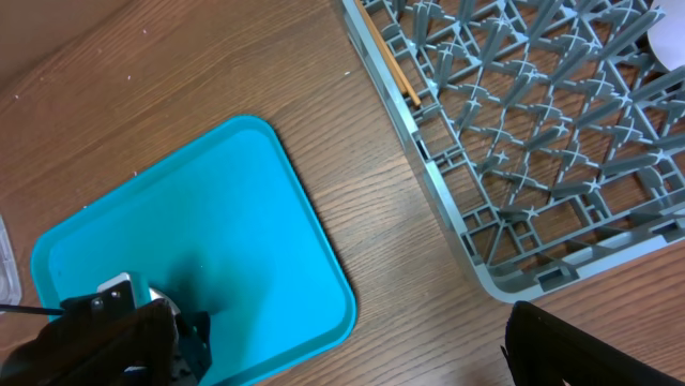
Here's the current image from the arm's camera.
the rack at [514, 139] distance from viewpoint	36.7 cm
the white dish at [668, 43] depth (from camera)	30.5 cm
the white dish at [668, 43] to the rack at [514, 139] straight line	14.4 cm
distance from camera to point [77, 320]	24.1 cm
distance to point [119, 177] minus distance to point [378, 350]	8.7 cm
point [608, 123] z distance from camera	35.7 cm
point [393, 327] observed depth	40.0 cm
